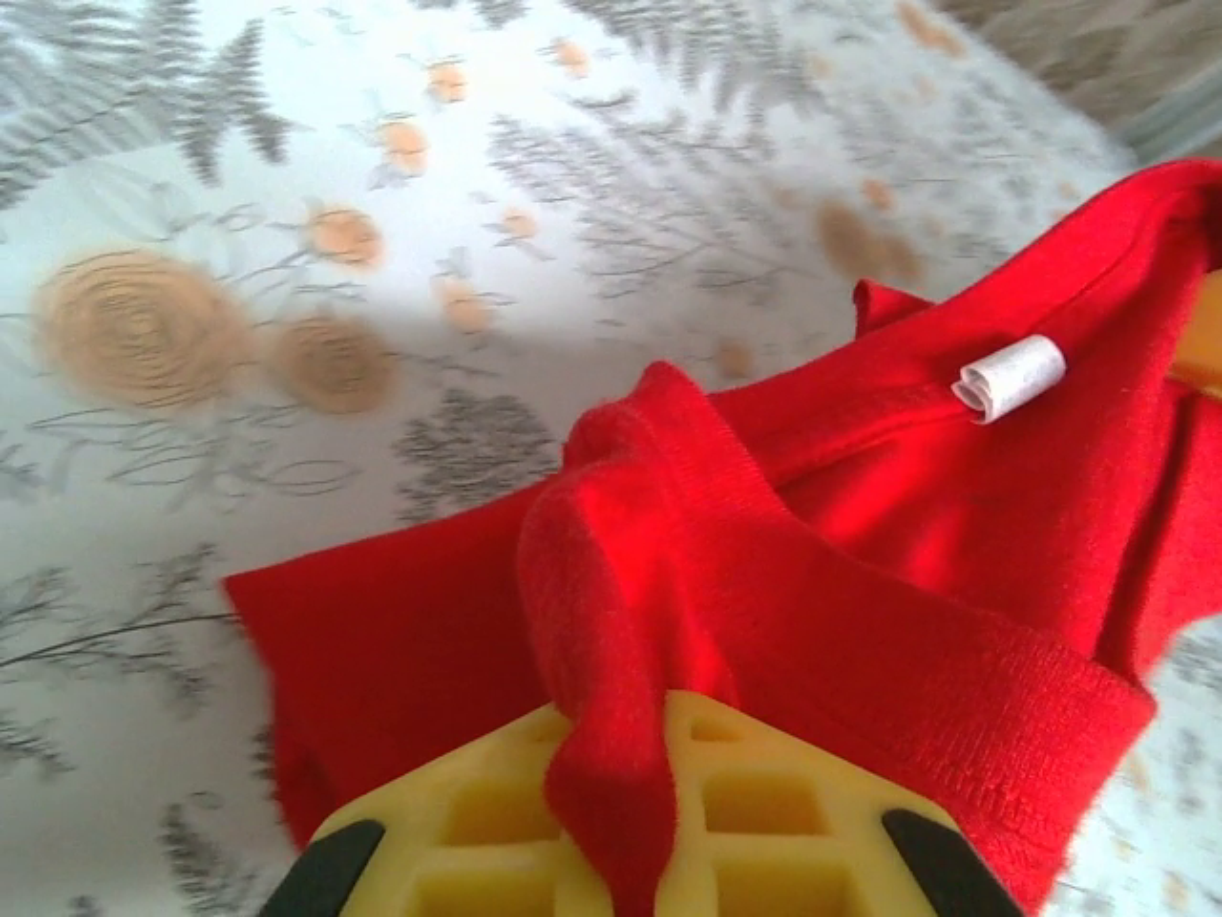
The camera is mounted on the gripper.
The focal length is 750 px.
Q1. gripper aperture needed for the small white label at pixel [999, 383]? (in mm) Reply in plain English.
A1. Just about 11 mm.

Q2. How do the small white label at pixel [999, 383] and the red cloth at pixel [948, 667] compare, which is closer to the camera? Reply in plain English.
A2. The red cloth is nearer.

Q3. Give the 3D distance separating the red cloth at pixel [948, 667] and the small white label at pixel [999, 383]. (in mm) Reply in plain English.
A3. It comes to 61 mm.

